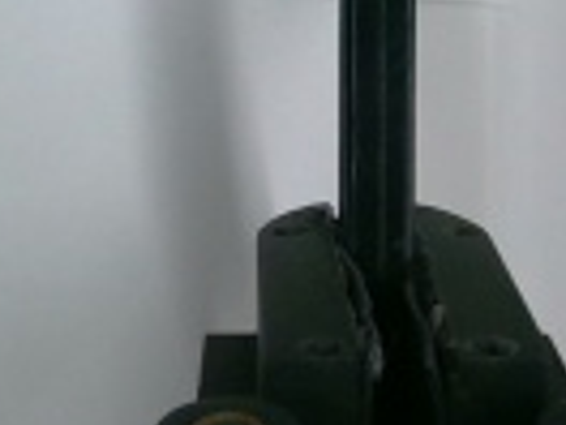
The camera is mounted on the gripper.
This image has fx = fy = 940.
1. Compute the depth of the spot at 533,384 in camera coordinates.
Depth: 0.077 m.
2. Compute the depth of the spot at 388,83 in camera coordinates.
Depth: 0.092 m.
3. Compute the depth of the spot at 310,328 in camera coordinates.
Depth: 0.082 m.
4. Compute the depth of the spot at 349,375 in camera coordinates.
Depth: 0.077 m.
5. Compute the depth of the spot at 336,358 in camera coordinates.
Depth: 0.078 m.
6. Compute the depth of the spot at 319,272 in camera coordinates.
Depth: 0.092 m.
